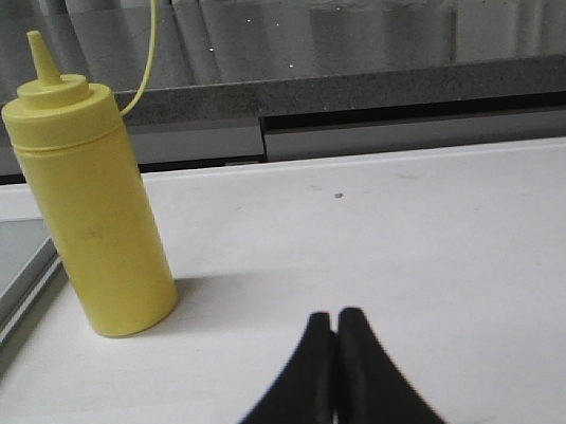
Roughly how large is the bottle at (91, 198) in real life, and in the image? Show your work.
Physical size ≈ 20.1 cm
Edges: (32, 32), (138, 331)
Size in pixels = sqrt((138 - 32)^2 + (331 - 32)^2) = 317 px
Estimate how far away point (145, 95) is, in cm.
55.3
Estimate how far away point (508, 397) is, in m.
0.298
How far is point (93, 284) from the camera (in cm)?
34.3
